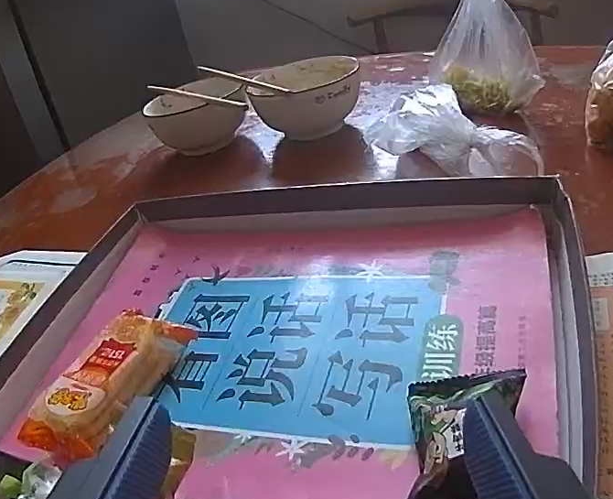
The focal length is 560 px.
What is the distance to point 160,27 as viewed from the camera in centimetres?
130.7

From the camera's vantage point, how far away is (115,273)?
1.249 ft

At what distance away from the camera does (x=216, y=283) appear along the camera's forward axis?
356mm

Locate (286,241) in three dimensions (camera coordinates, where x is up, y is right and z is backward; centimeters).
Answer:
(0.5, -1.3, -37.3)

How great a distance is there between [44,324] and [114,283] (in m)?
0.064

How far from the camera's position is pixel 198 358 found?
300mm

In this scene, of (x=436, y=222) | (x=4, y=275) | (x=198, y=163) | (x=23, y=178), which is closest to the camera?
(x=436, y=222)

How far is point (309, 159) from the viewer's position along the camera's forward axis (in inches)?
20.08

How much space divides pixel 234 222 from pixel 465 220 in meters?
0.160

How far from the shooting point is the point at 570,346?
23.3 cm

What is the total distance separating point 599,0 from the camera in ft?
3.602

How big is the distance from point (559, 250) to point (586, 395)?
0.113 m

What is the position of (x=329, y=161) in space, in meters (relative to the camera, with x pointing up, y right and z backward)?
(0.078, 0.021, -0.496)

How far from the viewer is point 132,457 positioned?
9.6 cm

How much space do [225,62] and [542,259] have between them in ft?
4.308

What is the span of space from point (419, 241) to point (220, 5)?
1240 mm

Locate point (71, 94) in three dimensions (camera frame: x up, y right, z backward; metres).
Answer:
(0.308, -0.468, -1.022)

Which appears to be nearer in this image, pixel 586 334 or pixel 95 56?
pixel 586 334

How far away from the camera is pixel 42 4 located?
36.32 inches

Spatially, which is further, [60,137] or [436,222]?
[60,137]

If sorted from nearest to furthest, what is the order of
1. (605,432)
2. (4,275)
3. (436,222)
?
(605,432), (436,222), (4,275)

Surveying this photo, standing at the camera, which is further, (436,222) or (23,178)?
(23,178)

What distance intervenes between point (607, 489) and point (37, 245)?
0.501 m
